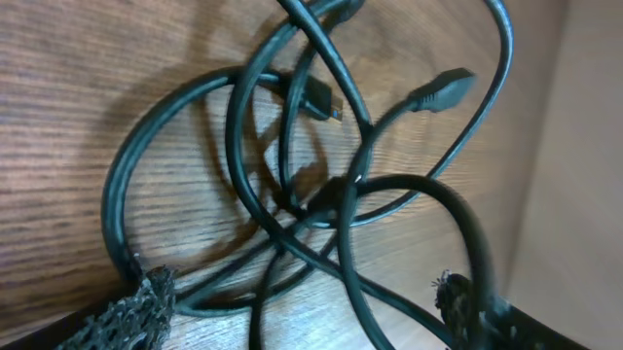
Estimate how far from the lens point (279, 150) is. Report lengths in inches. That's 5.1 inches.
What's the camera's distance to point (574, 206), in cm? Point (574, 206) sits about 52.8 centimeters away.
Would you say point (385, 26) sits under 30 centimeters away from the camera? yes
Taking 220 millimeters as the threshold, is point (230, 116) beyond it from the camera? no
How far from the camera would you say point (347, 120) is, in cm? Approximately 16.3 centimeters.
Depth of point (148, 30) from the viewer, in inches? Looks like 3.6 inches.
